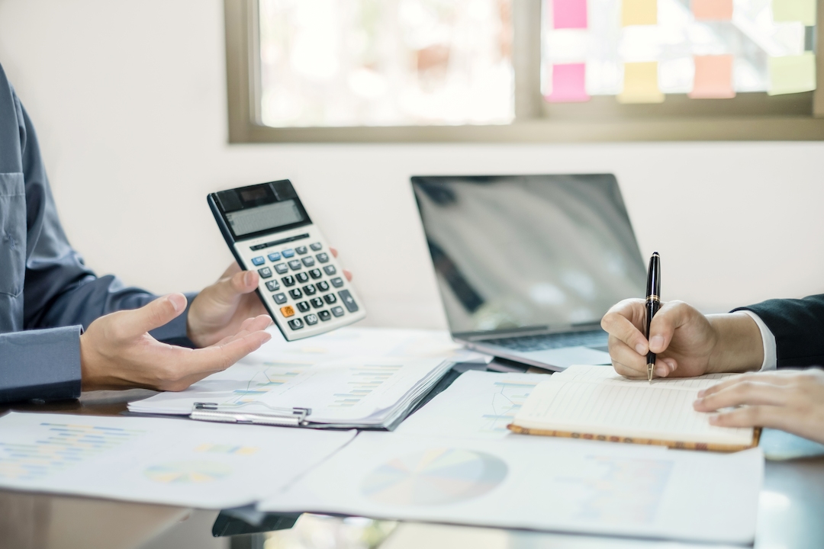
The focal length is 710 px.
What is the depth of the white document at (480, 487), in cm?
47.7
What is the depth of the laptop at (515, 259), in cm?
103.3
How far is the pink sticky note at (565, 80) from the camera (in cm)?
129.6
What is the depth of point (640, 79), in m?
1.255
